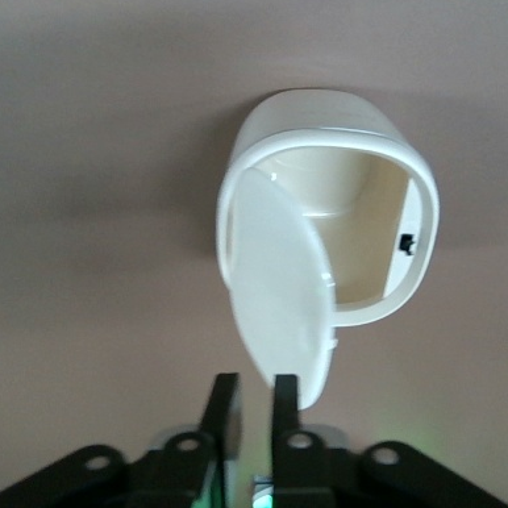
Operator: What distance is the lid at [279, 269] from the robot's fingertips? Roughly is fine. Don't use digits.
Robot: twelve centimetres
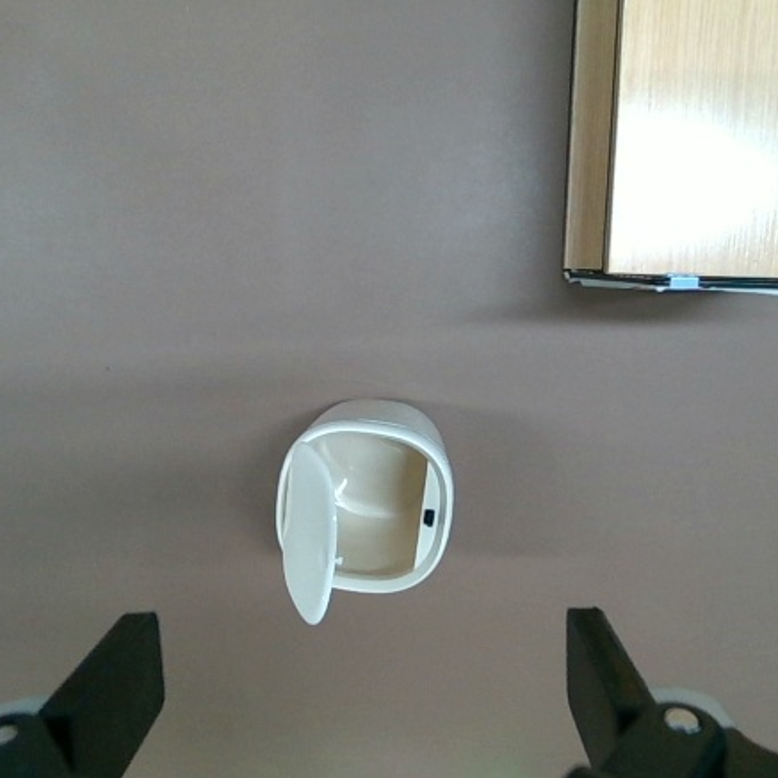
Operator: What distance is the lid at [312, 517] from the robot's fingertips? Roughly is fine. Don't use digits.
Robot: thirty-seven centimetres
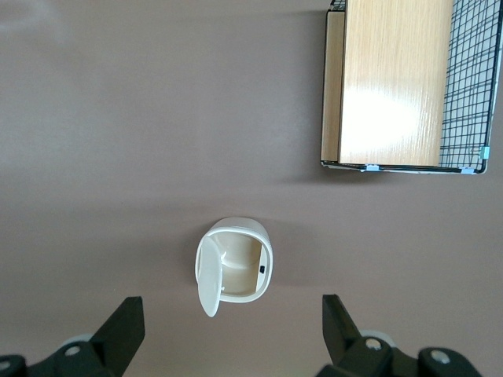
Operator: What distance is the lid at [210, 263] from the robot's fingertips? Roughly is fine. Don't use digits.
Robot: thirty-seven centimetres
